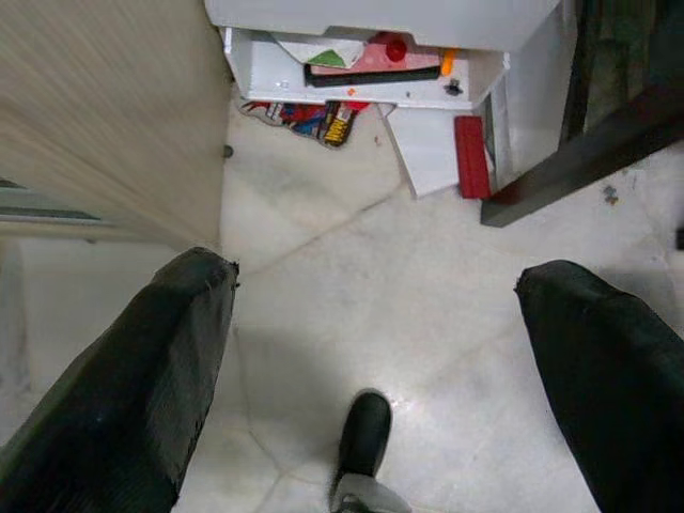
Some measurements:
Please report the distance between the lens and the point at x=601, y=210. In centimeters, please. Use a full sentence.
The depth of the point at x=601, y=210 is 72.7 centimetres.

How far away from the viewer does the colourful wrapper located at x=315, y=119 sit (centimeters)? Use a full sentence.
The distance between the lens and the colourful wrapper located at x=315, y=119 is 69.6 centimetres.

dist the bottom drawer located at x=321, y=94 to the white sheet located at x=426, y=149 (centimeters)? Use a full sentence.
In the real scene, the bottom drawer located at x=321, y=94 and the white sheet located at x=426, y=149 are separated by 18.8 centimetres, point to point.

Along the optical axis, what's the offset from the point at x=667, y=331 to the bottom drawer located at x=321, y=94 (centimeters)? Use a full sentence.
The camera's distance to the bottom drawer located at x=321, y=94 is greater than its distance to the point at x=667, y=331 by 59.1 centimetres.

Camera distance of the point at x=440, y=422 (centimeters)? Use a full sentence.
Measured from the camera, the point at x=440, y=422 is 66.7 centimetres away.

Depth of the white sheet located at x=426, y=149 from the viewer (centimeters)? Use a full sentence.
The z-distance from the camera to the white sheet located at x=426, y=149 is 69.3 centimetres.

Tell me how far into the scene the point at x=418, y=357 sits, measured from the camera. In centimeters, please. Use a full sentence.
The distance from the camera to the point at x=418, y=357 is 67.7 centimetres.

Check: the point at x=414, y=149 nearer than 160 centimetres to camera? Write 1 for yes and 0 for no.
1

